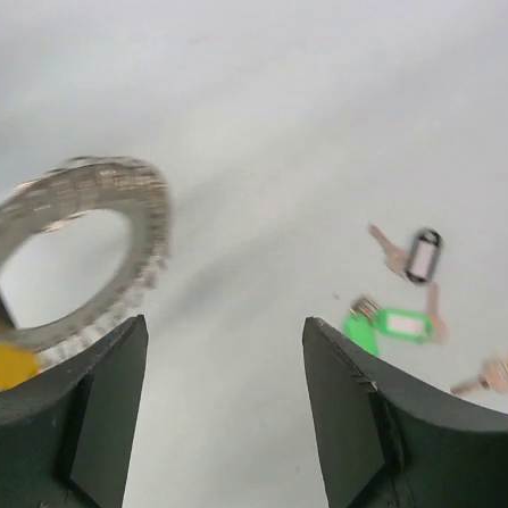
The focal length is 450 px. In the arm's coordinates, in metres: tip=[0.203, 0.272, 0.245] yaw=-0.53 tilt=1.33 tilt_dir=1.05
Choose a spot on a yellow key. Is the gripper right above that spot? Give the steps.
Yellow key: pixel (9, 366)
Where the gripper would land: (239, 418)
Gap right in the image: about -0.112 m
Gap up in the image: about 0.005 m
Image right, in the arm's axes = (cos(yaw), sin(yaw)) = (cos(-0.53), sin(-0.53)) = (0.863, -0.506)
Image up, in the arm's axes = (-sin(yaw), cos(yaw)) = (0.506, 0.863)
Move = gap right * image right + gap up * image up = -0.112 * (0.863, -0.506) + 0.005 * (0.506, 0.863) = (-0.094, 0.061) m
New position = tip + move = (0.203, 0.272) + (-0.094, 0.061) = (0.109, 0.333) m
Length of the move = sqrt((-0.094)^2 + 0.061^2) = 0.112 m
Lined up (within 0.02 m)? 0.112 >= 0.02, so no
